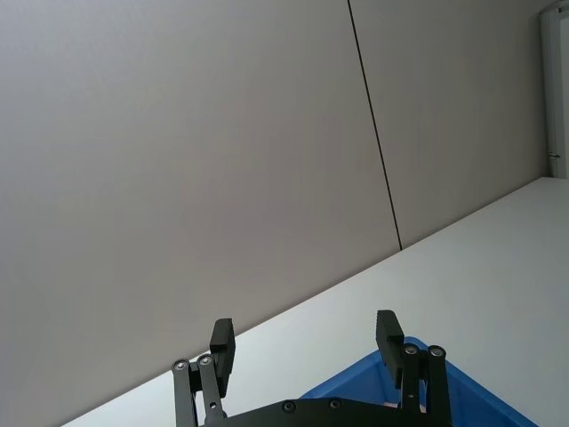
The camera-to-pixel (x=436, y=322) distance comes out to 48.4 cm.
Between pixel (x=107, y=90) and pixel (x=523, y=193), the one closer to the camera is pixel (x=107, y=90).
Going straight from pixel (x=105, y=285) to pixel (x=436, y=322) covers 46.2 cm.
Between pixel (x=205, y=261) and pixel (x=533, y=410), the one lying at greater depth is pixel (x=205, y=261).
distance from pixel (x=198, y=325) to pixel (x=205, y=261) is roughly 10.3 cm
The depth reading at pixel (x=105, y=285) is 48.2 cm.
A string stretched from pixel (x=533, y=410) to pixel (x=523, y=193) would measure 55.9 cm.
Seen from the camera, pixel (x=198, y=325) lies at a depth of 54.9 cm.
